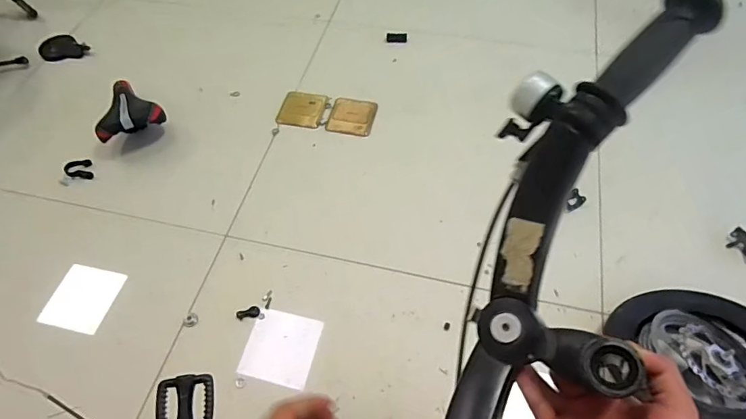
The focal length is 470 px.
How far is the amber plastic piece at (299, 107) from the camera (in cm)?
125.1
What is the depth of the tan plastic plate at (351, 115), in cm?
122.5
